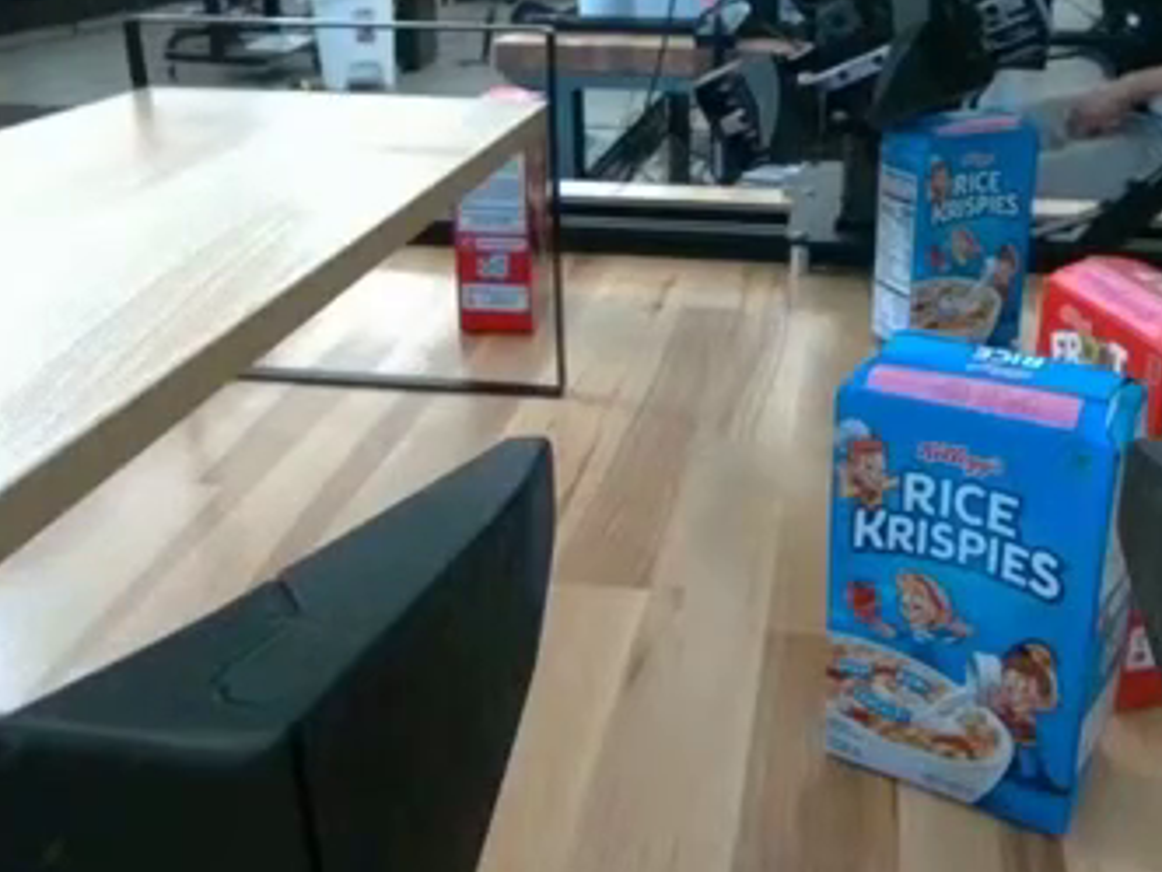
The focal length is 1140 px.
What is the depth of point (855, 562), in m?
0.310
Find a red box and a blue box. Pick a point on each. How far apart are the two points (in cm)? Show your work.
Red box: at (1128, 320), depth: about 33.5 cm
Blue box: at (978, 586), depth: about 29.4 cm
Gap across the image: about 8.6 cm
Depth gap = 33.5 - 29.4 = 4.1 cm
Distance = sqrt(gap across the image^2 + depth gap^2) = sqrt(8.6^2 + 4.1^2) = 9.5 cm
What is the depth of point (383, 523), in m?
0.084
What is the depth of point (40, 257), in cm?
30.6
